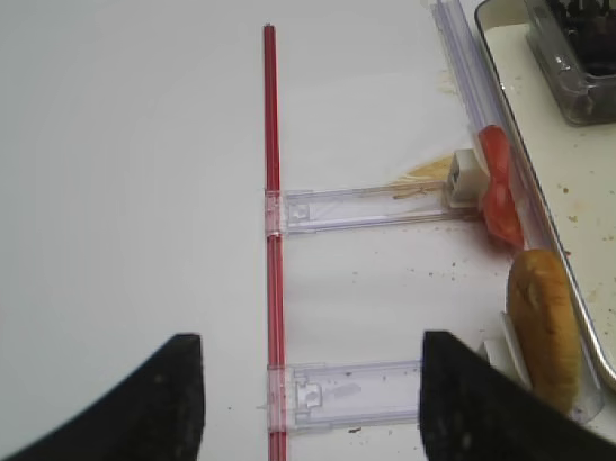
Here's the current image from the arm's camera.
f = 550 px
What forward advance puts the fingertips level with the tomato slice, in centimeters?
23 centimeters.

gripper to the tomato slice: go left or go right?
Right.

